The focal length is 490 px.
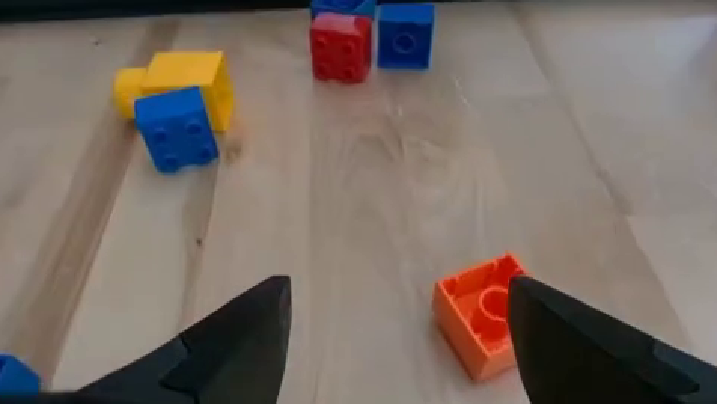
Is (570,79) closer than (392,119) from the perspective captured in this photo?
No

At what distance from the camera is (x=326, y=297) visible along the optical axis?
19.4cm

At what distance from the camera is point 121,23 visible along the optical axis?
1.139 feet

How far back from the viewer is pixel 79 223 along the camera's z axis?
0.725 feet

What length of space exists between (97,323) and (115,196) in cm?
6.9

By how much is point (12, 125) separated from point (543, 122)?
0.965 ft

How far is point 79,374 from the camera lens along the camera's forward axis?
0.173 m

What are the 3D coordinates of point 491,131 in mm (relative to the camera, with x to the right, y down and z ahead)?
(71, -37, 261)

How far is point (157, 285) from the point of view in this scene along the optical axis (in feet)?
0.651

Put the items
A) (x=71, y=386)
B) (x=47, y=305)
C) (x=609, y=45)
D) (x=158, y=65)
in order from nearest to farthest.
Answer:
1. (x=71, y=386)
2. (x=47, y=305)
3. (x=158, y=65)
4. (x=609, y=45)

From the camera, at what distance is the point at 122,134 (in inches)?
10.40

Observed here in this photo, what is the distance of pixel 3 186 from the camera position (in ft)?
0.782

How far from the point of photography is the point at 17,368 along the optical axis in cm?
15.6

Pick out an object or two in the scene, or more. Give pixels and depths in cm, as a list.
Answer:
- orange block (482, 312): 16.5 cm

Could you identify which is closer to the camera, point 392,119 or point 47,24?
point 392,119

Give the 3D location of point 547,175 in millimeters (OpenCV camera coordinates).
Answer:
(92, -13, 238)

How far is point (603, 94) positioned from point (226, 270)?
0.230m

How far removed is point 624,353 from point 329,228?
0.158 meters
